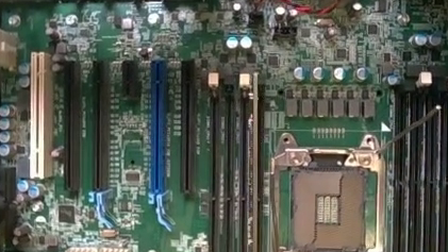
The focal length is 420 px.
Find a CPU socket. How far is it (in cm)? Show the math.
Position in the image: (327, 206)
Endpoints: (271, 206), (383, 206)
Apparent span = 383 - 271 = 112 px
Physical span ≈ 7.7 cm
Distance from the camera = focal length · physical span / apparent span = 420 · 7.7 / 112 = 28.9 cm
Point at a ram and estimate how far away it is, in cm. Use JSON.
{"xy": [253, 180], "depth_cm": 28.3}
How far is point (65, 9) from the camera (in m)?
0.298
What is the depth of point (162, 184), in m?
0.288
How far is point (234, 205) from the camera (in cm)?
29.1
